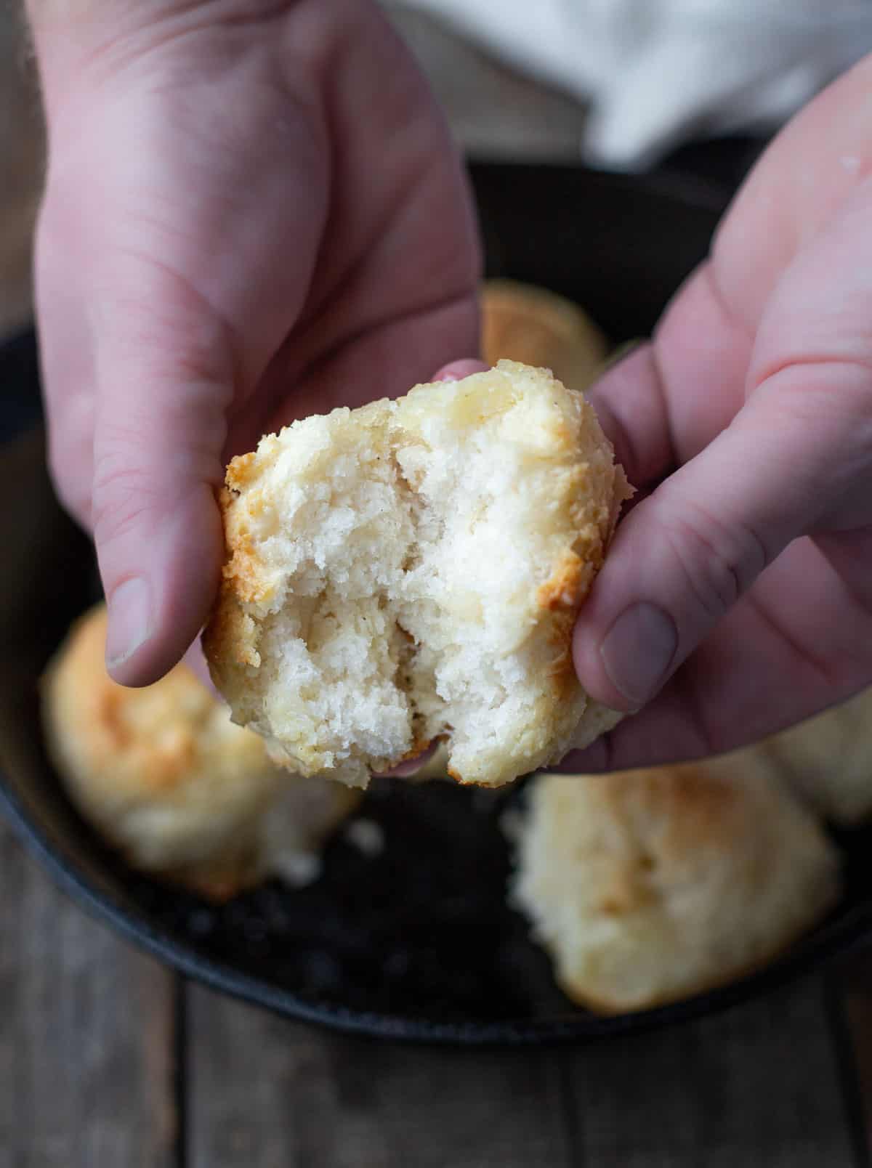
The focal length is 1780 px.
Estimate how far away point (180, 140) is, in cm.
32.9
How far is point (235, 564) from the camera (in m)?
0.280
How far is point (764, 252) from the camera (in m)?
0.355
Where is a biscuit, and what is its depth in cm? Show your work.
Position in the image: (418, 578)
Edges: (267, 739), (582, 399)
Size in pixels = √((582 − 267)² + (739 − 399)²) = 463 px
True size ≈ 7.3 cm
Distance from the camera = focal length × true size ÷ size in pixels = 1780 × 7.3 ÷ 463 = 28.1 cm
